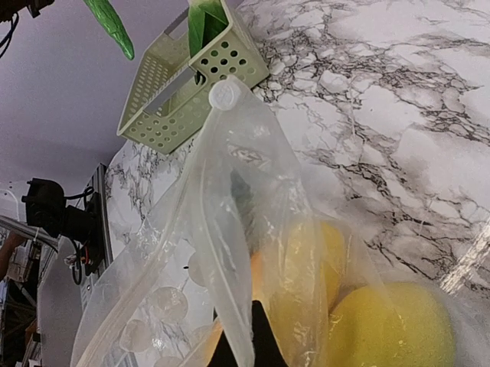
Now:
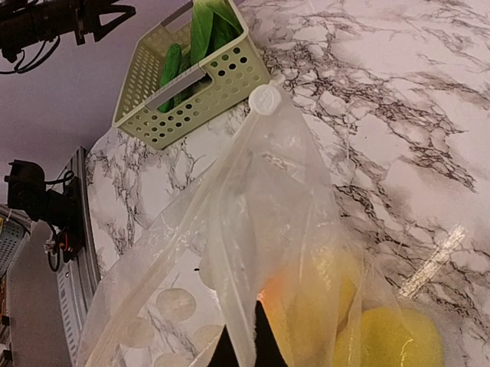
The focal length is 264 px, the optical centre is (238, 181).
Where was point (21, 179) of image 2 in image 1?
[38, 199]
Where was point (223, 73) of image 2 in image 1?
[215, 69]
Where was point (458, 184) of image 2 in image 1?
[482, 145]
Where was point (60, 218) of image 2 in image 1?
[81, 233]
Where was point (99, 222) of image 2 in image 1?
[116, 234]
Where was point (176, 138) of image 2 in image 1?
[182, 141]
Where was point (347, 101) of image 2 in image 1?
[348, 76]
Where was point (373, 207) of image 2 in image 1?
[386, 184]
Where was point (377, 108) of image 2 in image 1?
[380, 78]
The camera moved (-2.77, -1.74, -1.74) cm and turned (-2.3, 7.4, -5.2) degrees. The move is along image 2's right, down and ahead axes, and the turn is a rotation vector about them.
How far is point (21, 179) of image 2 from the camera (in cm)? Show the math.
Same point in image 1: (38, 199)
Lens distortion: too large to triangulate
Depth ≈ 33.0 cm
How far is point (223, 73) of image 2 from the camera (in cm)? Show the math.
Same point in image 1: (215, 69)
Lens distortion: too large to triangulate
Depth ≈ 28.2 cm
